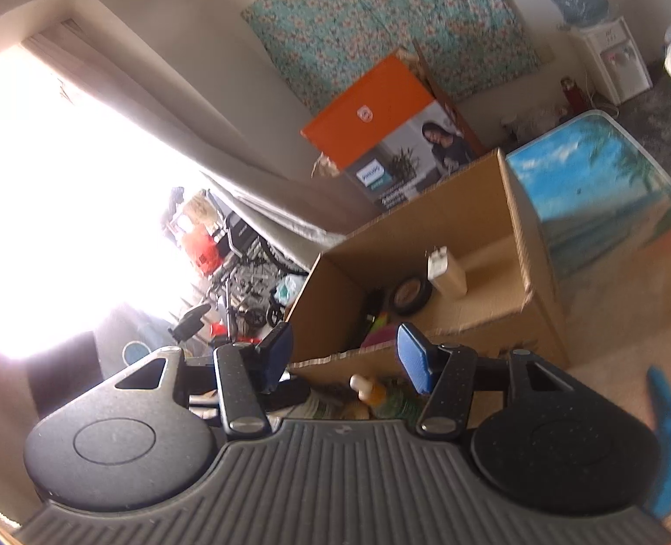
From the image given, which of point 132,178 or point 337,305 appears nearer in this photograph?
point 337,305

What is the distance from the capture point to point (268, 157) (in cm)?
146.0

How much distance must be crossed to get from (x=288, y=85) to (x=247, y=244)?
1014mm

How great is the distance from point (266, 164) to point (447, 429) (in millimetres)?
1553

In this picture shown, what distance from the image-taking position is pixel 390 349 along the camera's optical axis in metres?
0.254

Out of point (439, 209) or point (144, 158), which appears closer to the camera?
point (439, 209)

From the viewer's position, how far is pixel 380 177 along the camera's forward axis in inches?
46.68

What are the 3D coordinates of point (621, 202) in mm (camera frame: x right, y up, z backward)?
(328, 74, -259)

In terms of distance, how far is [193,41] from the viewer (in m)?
1.283

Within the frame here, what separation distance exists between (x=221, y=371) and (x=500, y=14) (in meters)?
1.766

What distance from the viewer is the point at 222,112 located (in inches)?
52.61

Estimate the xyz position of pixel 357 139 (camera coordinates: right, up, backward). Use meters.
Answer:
(0.077, 0.472, -1.095)

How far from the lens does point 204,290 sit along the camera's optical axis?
2407mm

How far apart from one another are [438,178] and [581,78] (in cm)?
105.3

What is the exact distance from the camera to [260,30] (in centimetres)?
148.6

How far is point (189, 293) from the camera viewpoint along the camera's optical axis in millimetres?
2454

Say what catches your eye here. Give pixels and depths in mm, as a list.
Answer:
- box (426,222): 422 mm

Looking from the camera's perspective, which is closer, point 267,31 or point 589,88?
point 589,88
